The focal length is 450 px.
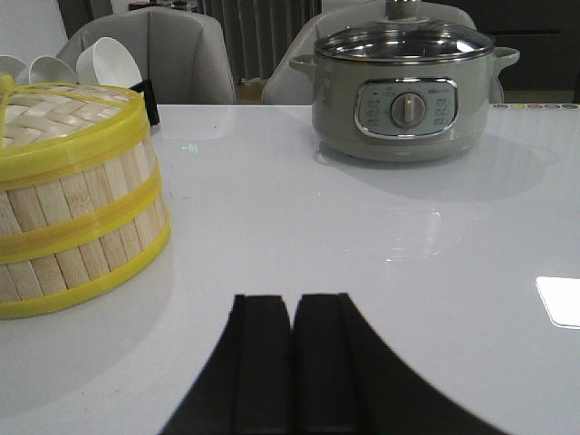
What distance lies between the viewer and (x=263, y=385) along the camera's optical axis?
0.081 metres

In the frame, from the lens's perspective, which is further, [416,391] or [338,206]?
[338,206]

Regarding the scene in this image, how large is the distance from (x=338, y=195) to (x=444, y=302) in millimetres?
210

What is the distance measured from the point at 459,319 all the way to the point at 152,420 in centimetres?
22.8

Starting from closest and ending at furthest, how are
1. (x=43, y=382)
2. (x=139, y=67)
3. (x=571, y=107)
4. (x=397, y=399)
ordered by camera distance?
(x=397, y=399) → (x=43, y=382) → (x=571, y=107) → (x=139, y=67)

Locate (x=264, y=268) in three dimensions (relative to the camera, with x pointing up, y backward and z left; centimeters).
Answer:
(-5.7, -41.3, 2.1)

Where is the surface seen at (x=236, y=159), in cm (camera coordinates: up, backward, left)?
(7.1, -65.3, 7.4)

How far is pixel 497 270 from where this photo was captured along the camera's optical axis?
39.2 cm

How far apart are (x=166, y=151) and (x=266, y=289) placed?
384mm

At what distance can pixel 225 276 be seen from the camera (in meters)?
0.407

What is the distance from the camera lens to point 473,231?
450 millimetres

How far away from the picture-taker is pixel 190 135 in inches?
29.65

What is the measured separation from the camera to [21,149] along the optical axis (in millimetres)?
327

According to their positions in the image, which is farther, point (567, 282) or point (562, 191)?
point (562, 191)

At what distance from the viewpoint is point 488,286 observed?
0.372 metres

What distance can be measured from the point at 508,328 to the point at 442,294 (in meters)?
0.053

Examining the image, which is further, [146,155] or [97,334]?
[146,155]

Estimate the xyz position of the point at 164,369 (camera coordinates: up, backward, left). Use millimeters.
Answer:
(-115, -320, 87)

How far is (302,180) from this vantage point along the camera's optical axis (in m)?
0.577

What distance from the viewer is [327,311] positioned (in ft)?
0.350

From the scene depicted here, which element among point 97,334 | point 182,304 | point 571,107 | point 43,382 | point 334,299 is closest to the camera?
point 334,299

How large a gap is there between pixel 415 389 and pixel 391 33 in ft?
1.928

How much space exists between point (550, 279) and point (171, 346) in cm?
31.4
